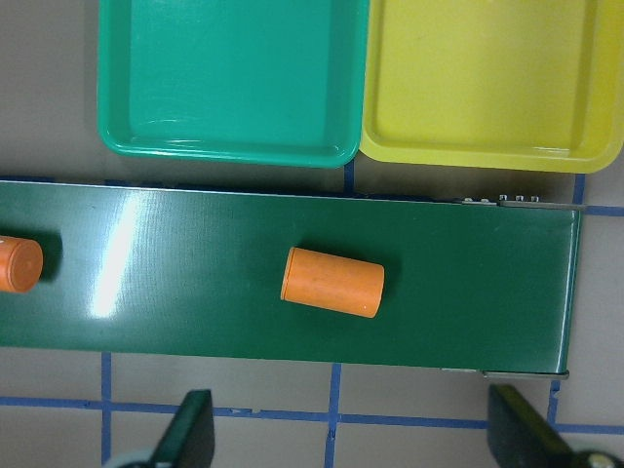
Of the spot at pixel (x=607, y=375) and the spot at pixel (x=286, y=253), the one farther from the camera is the spot at pixel (x=607, y=375).
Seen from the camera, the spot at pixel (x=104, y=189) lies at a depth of 15.7 inches.
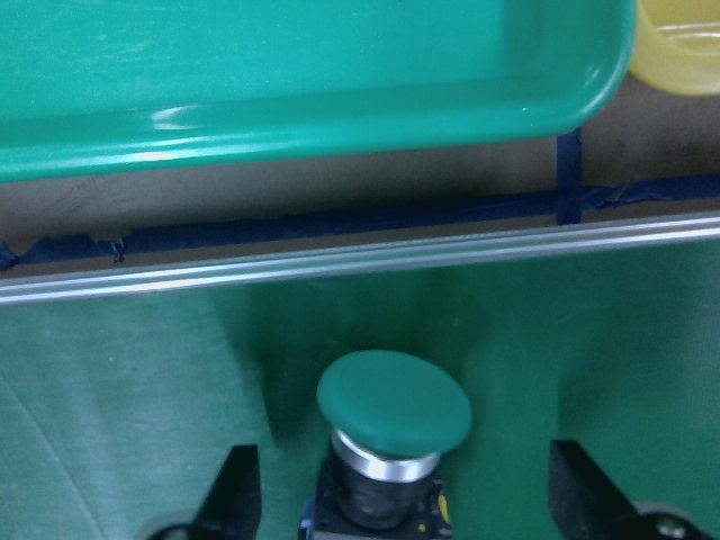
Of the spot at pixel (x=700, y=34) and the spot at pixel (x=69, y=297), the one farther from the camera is the spot at pixel (x=700, y=34).
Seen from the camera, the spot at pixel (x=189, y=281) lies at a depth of 5.7 inches.
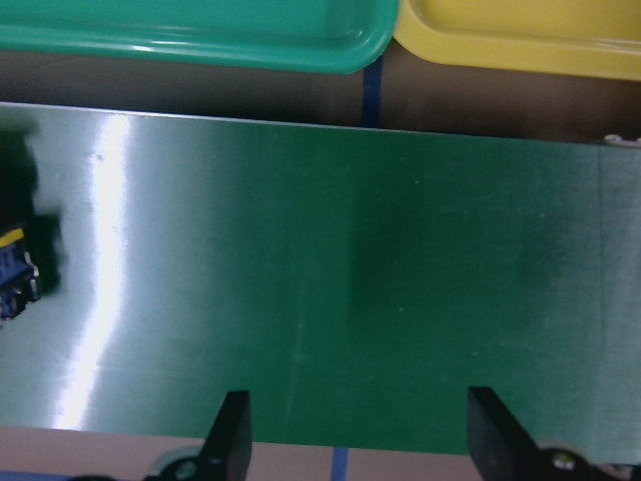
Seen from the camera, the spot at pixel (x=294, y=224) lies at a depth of 8.2 inches.
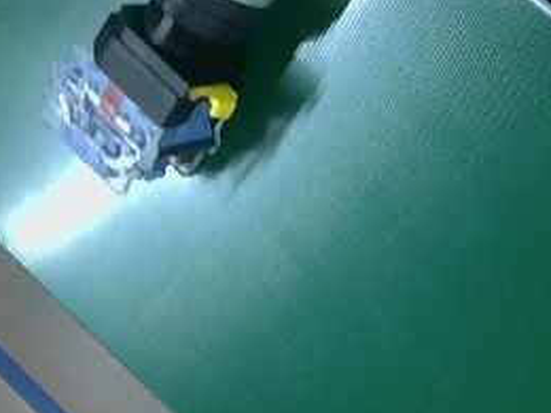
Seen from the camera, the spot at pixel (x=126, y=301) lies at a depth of 11.5 inches.
